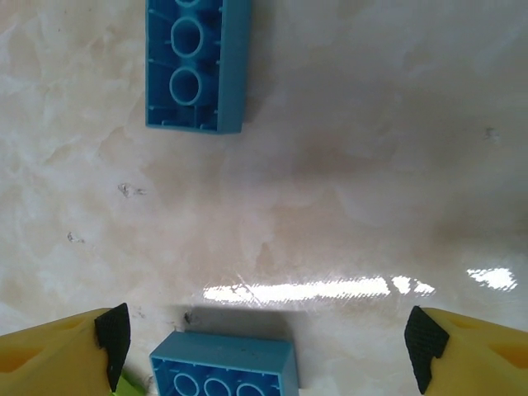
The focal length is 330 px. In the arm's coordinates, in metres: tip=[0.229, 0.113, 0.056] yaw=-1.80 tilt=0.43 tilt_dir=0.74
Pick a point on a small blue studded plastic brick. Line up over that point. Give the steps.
Small blue studded plastic brick: pixel (193, 363)
Spot straight below the gripper: (305, 262)
Gap right in the picture: about -0.043 m
Gap up in the picture: about -0.044 m
Picture right, in the arm's axes = (cos(yaw), sin(yaw)) = (cos(-1.80), sin(-1.80)) = (-0.227, -0.974)
Picture up, in the arm's axes = (-sin(yaw), cos(yaw)) = (0.974, -0.227)
Move = gap right * picture right + gap up * picture up = -0.043 * (-0.227, -0.974) + (-0.044) * (0.974, -0.227) = (-0.033, 0.052) m
Goal = tip + move = (0.229, 0.113) + (-0.033, 0.052) = (0.196, 0.165) m
Length of the move = sqrt((-0.033)^2 + 0.052^2) = 0.062 m
Lined up before moving (within 0.02 m)? 0.062 >= 0.02, so no
